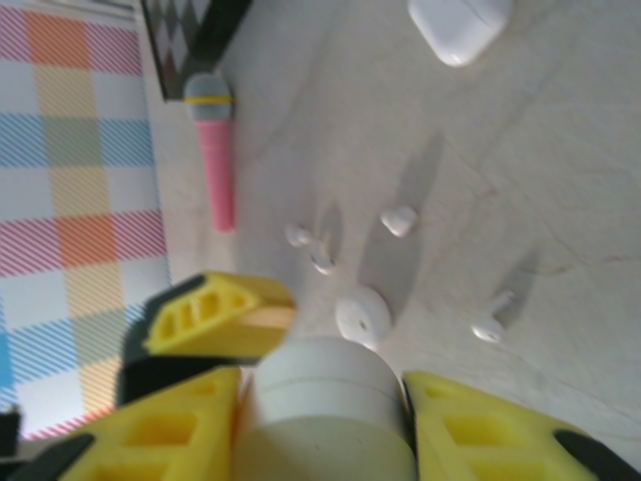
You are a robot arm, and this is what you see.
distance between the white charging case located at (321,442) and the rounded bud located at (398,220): 0.21 m
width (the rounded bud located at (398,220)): 0.02 m
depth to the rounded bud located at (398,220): 0.26 m
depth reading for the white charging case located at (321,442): 0.07 m
